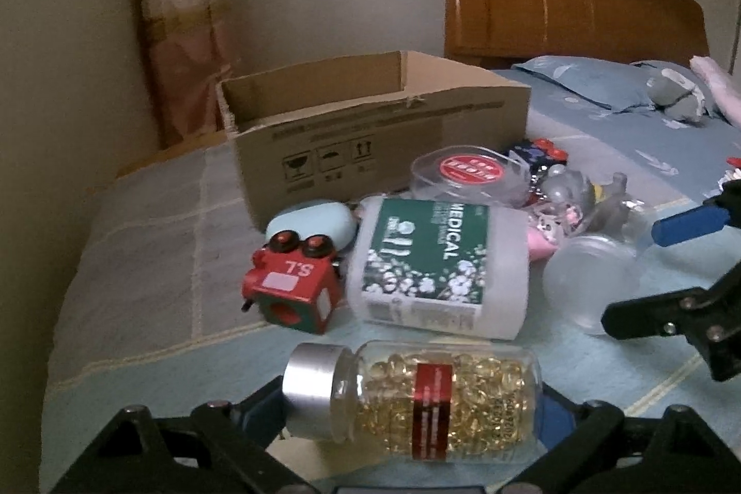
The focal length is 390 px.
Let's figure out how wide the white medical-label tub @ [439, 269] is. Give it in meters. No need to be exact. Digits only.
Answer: 0.08
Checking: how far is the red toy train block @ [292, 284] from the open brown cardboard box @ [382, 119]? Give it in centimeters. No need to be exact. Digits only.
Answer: 14
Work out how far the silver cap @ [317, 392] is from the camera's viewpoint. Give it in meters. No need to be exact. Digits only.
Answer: 0.12
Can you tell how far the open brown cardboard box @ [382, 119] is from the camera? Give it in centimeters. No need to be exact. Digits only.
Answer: 25
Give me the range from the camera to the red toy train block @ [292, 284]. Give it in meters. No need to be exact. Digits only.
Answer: 0.18
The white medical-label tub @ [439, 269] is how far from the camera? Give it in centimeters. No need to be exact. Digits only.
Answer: 17
